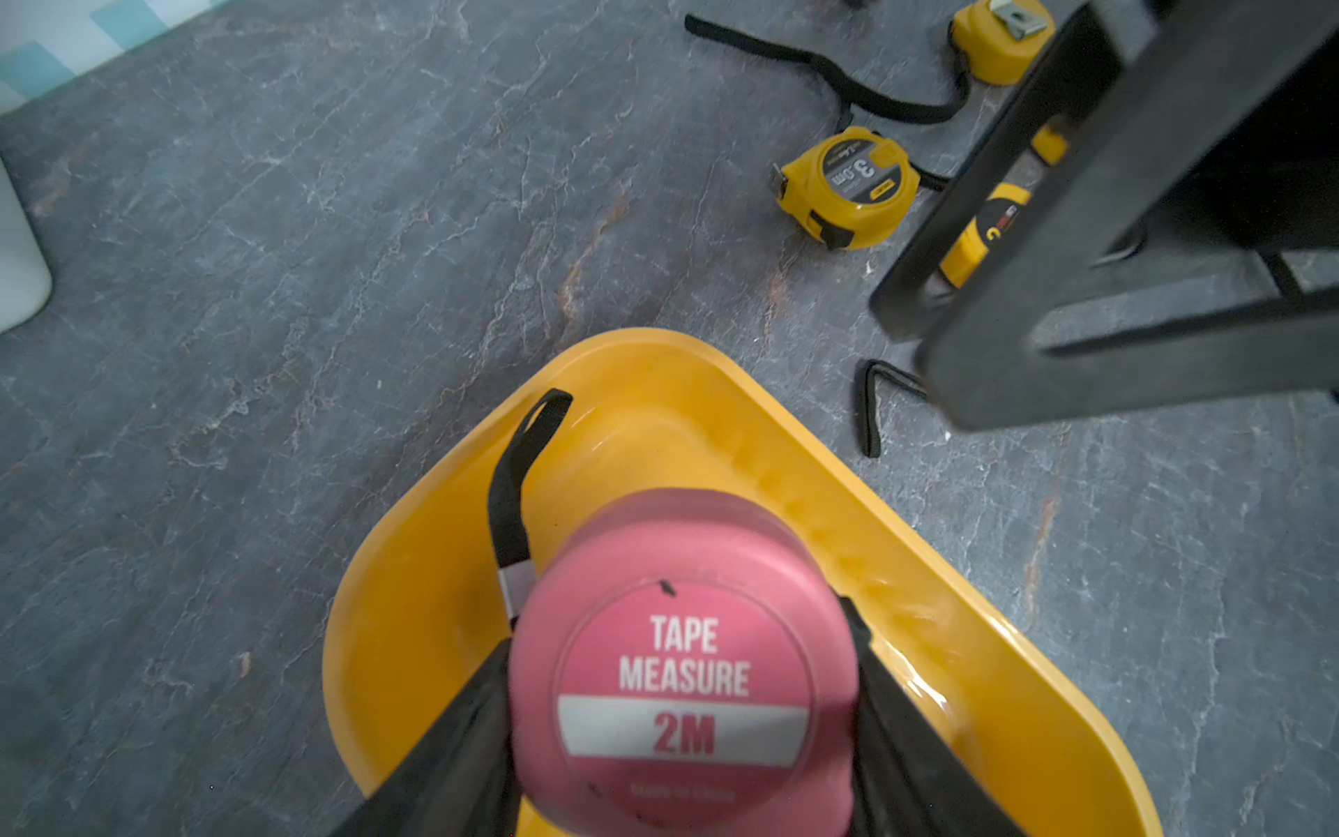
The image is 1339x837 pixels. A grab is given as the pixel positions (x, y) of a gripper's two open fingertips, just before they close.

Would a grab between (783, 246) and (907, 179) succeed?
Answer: Yes

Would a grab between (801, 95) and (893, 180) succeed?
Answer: No

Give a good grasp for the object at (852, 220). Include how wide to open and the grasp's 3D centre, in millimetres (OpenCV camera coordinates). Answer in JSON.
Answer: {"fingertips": [[808, 144], [877, 276]], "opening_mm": 87, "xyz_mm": [93, -104, 264]}

